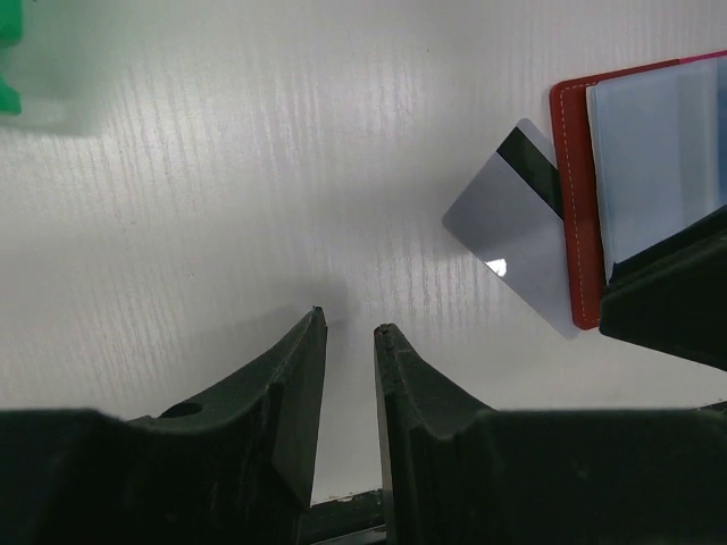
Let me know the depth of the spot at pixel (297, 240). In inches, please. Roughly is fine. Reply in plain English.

The spot at pixel (297, 240) lies at roughly 6in from the camera.

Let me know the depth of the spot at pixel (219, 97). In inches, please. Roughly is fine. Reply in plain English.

The spot at pixel (219, 97) lies at roughly 6in from the camera.

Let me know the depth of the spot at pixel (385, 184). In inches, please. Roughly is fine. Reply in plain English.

The spot at pixel (385, 184) lies at roughly 7in from the camera.

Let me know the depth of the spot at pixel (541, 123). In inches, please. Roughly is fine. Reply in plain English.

The spot at pixel (541, 123) lies at roughly 7in from the camera.

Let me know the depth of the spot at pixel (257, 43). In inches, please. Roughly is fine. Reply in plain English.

The spot at pixel (257, 43) lies at roughly 6in from the camera.

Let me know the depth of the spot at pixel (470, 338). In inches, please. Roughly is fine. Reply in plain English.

The spot at pixel (470, 338) lies at roughly 7in from the camera.

